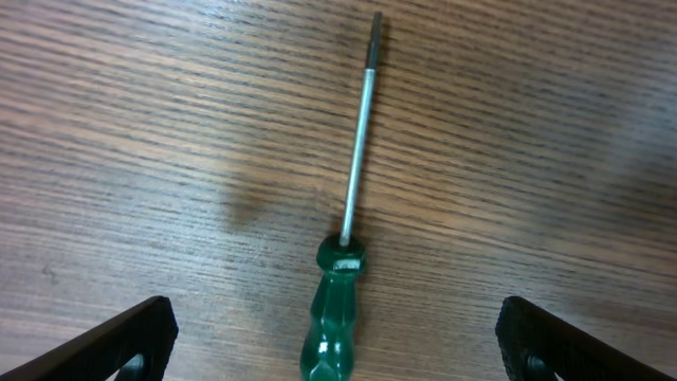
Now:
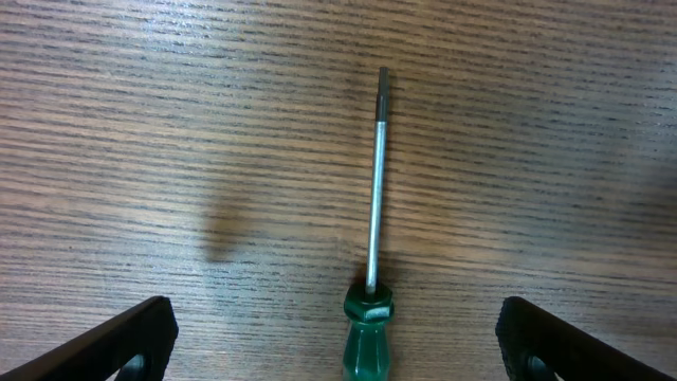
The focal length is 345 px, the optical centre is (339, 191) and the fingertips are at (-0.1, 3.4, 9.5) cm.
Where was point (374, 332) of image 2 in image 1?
[343, 283]
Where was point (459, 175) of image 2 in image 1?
[444, 136]
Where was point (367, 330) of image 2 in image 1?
[336, 280]
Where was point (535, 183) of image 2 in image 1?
[519, 154]
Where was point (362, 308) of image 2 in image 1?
[333, 258]
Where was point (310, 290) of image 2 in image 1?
[285, 239]
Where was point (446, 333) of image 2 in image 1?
[415, 297]
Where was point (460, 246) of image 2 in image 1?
[438, 210]
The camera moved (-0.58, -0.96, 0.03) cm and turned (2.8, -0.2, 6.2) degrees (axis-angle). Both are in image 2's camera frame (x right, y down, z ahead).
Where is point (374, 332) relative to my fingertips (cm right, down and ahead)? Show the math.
In image 1: (343, 283)
Lens distortion: small
With the camera's turn undone = (343, 283) rotated by (-2.8, 0.2, -6.2) degrees = (355, 300)
Disparity in y = 300 - 332 = -32 px
Pixels from centre = 300 - 191 = 109 px
Depth = (focal length * move down - pixels from centre * move ahead) / disparity = (345 * (-0.96) - 109 * 0.03) / (-32) = (-331.2 - 3.27) / (-32) = -334.47 / (-32) = 10.5 cm
Right of the camera = (x - centre x) * depth / focal length = (374 - 339) * 10.5 / 345 = 1.1 cm
Down from the camera = (y - centre y) * depth / focal length = (332 - 191) * 10.5 / 345 = 4.3 cm
Offset = (right, down, depth) - fingertips = (1.1, 4.3, 10.5) - (-0.1, 3.4, 9.5) = (1.2, 0.9, 1.0) cm
Would the fingertips close on that exact spot? maybe
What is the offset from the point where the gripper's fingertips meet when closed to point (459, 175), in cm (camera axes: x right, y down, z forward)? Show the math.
In image 1: (444, 136)
Lens distortion: small
With the camera's turn undone = (444, 136) rotated by (-2.8, 0.2, -6.2) degrees = (439, 142)
Disparity in y = 142 - 175 = -33 px
Pixels from centre = 142 - 191 = -49 px
Depth = (focal length * move down - pixels from centre * move ahead) / disparity = (345 * (-0.96) - (-49) * 0.03) / (-33) = (-331.2 - (-1.47)) / (-33) = -329.73 / (-33) = 10.0 cm
Right of the camera = (x - centre x) * depth / focal length = (459 - 339) * 10.0 / 345 = 3.5 cm
Down from the camera = (y - centre y) * depth / focal length = (175 - 191) * 10.0 / 345 = -0.5 cm
Offset = (right, down, depth) - fingertips = (3.5, -0.5, 10.0) - (-0.1, 3.4, 9.5) = (3.6, -3.9, 0.5) cm
Would the fingertips close on that exact spot? no
